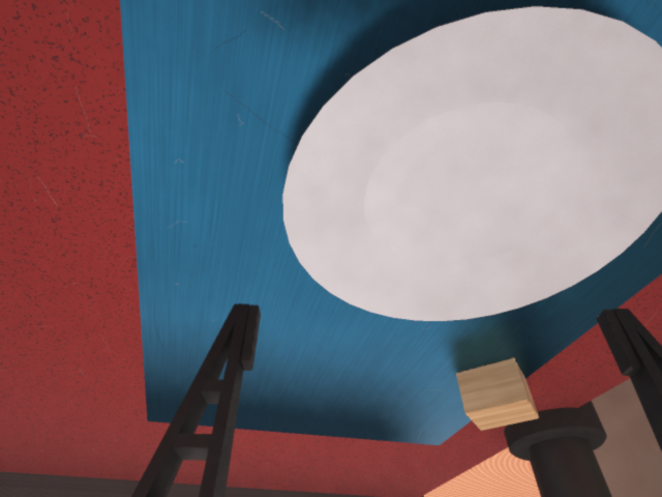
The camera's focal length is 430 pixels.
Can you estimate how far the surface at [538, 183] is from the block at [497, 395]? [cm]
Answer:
18.3 centimetres.
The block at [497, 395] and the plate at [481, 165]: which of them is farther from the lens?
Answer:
The block.
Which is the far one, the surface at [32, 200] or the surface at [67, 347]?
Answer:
The surface at [67, 347].
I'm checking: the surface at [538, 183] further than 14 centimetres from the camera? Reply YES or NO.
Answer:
YES.
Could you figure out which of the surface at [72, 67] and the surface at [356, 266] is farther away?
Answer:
The surface at [356, 266].
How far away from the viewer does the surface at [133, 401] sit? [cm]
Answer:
37.3 centimetres.
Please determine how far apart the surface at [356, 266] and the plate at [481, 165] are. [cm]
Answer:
8.1 centimetres.
